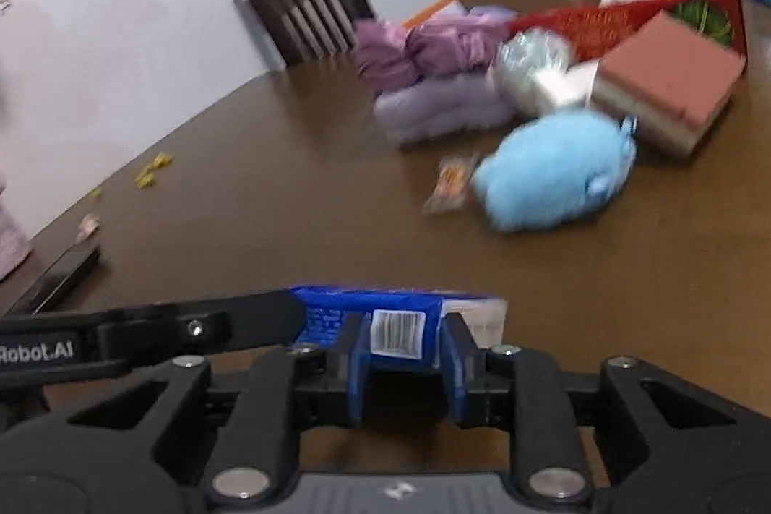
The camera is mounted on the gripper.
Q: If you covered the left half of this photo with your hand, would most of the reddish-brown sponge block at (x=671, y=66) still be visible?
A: yes
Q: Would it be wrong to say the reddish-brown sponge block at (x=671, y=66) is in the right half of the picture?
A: no
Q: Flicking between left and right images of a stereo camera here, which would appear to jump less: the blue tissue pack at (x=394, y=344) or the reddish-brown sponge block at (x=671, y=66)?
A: the reddish-brown sponge block
